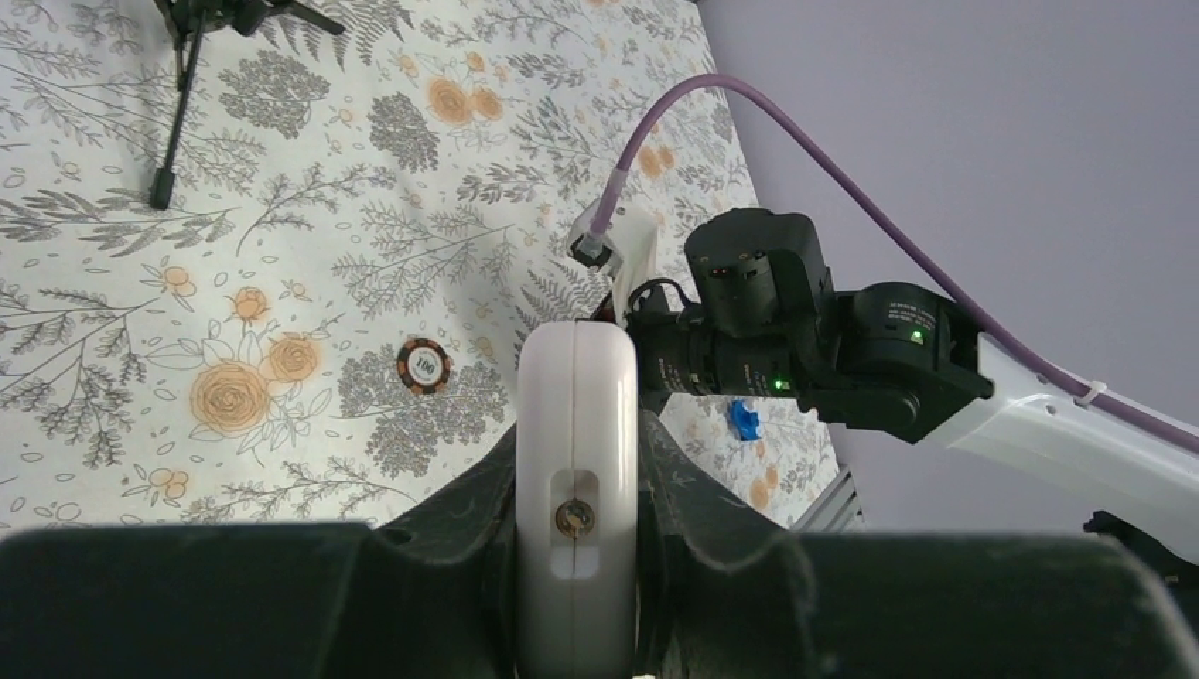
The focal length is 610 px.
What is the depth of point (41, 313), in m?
0.28
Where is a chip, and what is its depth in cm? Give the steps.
Location: (422, 364)
Edges: (424, 338), (424, 393)
Apparent size = 393 - 338 = 55 px
Physical size ~ 3.9 cm
Distance from the camera = focal length * physical size / apparent size = 610 * 3.9 / 55 = 43.3 cm
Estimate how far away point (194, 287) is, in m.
0.33
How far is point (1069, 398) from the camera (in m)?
0.33
